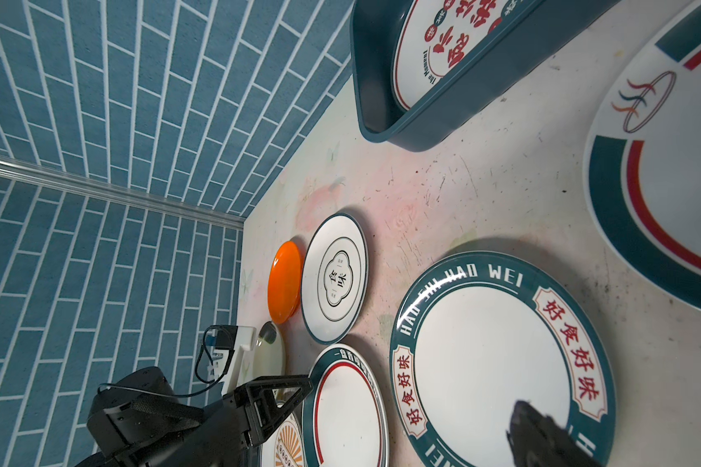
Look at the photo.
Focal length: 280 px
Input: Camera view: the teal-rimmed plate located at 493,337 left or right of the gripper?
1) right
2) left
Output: 1) right
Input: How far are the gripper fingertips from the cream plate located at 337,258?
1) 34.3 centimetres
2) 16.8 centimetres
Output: 1) 34.3 centimetres
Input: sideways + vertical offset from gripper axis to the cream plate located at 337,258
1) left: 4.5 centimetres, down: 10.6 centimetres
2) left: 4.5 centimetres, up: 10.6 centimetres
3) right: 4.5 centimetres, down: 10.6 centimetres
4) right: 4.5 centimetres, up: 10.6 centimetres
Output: 1) left: 4.5 centimetres, down: 10.6 centimetres
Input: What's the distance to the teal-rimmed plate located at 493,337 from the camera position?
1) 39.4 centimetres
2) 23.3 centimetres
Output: 2) 23.3 centimetres
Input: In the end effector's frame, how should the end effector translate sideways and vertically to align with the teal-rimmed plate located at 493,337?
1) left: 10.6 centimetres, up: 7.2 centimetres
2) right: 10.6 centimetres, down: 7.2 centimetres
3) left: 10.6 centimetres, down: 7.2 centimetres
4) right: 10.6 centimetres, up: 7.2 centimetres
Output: 2) right: 10.6 centimetres, down: 7.2 centimetres
